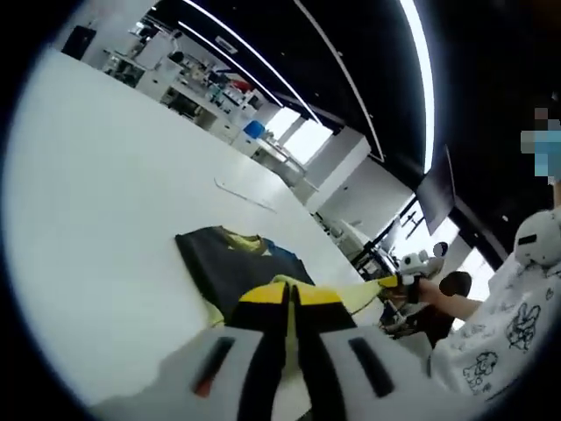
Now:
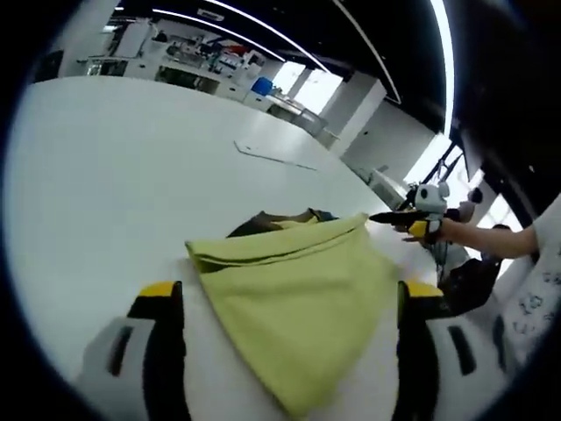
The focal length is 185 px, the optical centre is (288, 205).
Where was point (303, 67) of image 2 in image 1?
[298, 115]
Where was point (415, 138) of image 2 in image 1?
[392, 196]
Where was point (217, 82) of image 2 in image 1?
[214, 117]
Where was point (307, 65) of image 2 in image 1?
[301, 114]
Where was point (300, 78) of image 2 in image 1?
[293, 126]
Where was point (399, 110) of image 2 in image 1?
[381, 167]
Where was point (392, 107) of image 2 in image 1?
[374, 164]
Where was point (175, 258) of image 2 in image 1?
[165, 234]
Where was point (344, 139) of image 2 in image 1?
[323, 192]
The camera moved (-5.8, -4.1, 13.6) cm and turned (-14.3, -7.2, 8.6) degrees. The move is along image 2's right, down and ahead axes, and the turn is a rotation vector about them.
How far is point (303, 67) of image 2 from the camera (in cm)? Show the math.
Match in image 1: (298, 115)
Lens distortion: too large to triangulate
Depth by eye ≈ 535.9 cm
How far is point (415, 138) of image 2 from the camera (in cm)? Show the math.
Match in image 1: (392, 196)
Lens distortion: too large to triangulate
Depth by eye ≈ 388.5 cm
